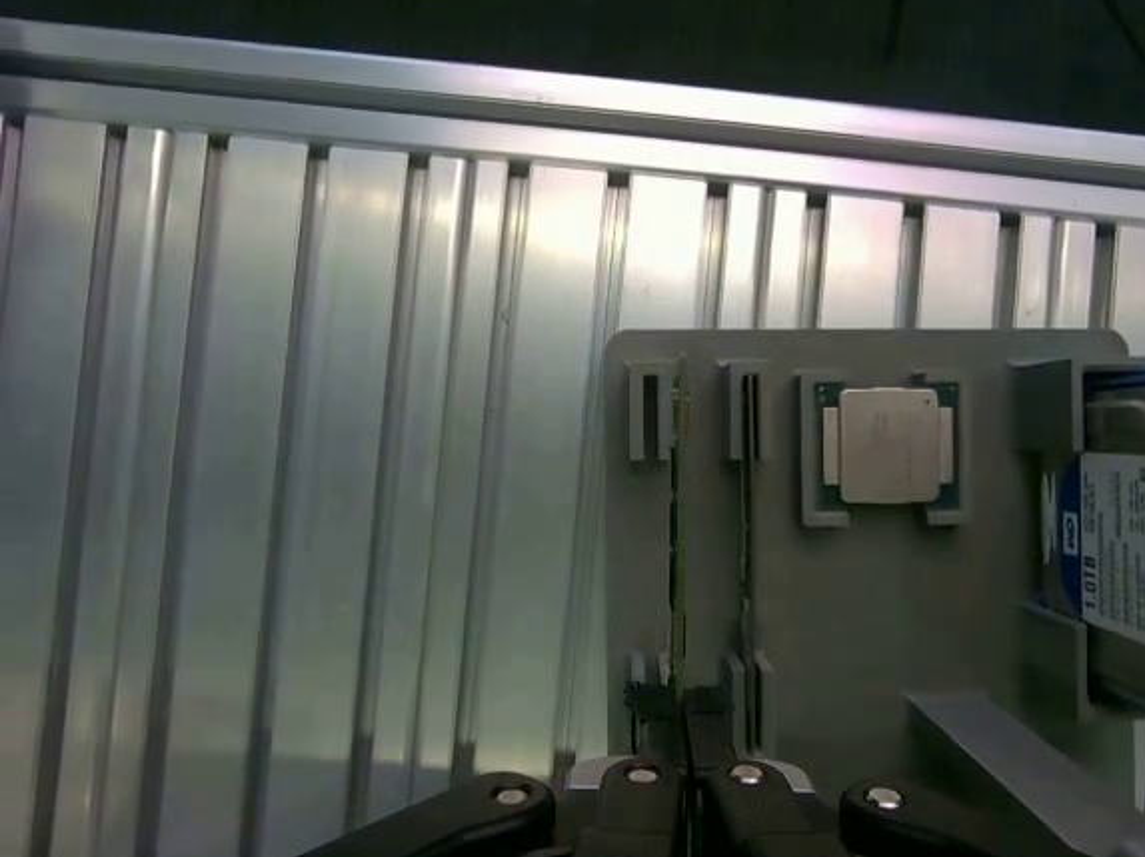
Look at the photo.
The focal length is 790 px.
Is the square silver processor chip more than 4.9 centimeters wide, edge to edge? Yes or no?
no

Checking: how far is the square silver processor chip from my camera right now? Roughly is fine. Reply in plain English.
The square silver processor chip sits about 29 centimeters away.

